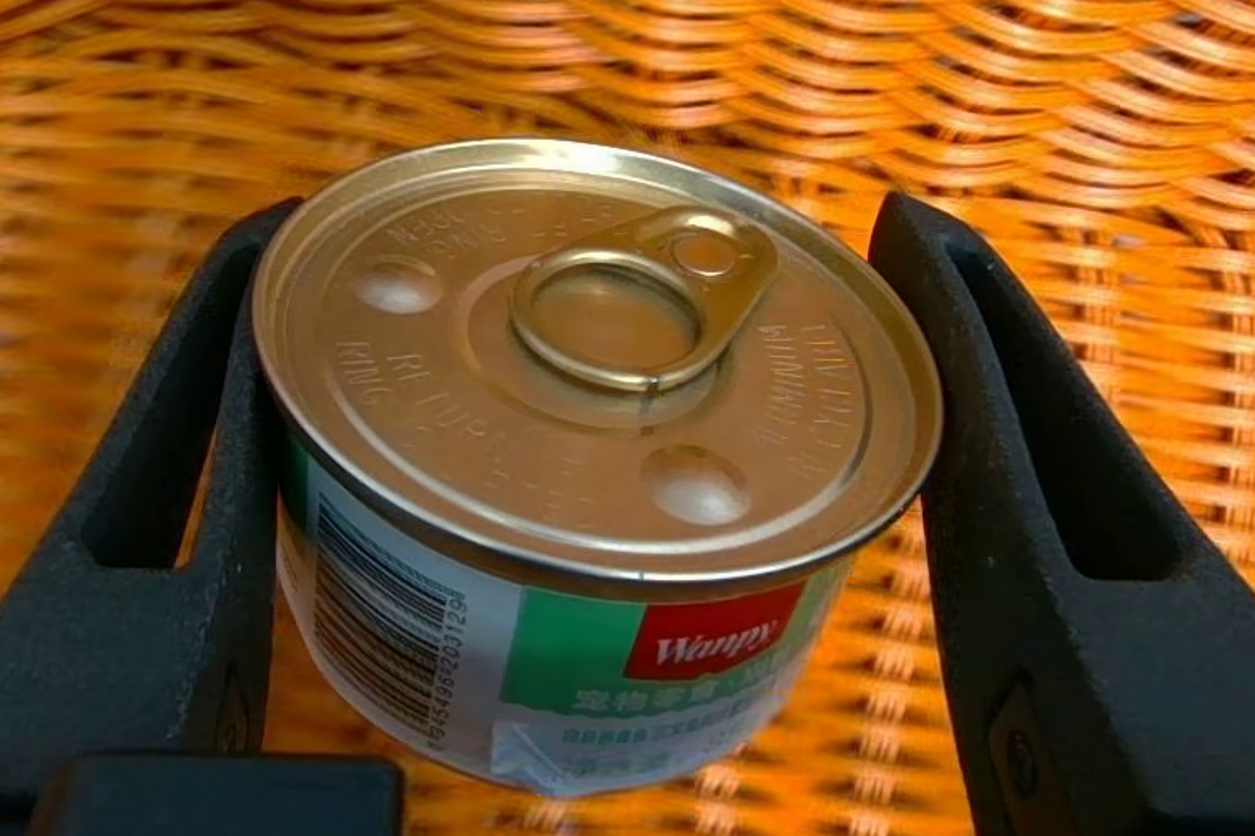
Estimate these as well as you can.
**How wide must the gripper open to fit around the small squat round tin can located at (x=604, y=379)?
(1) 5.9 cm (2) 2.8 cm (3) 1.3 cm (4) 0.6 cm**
1

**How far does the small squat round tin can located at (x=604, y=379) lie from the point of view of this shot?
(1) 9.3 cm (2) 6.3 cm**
1

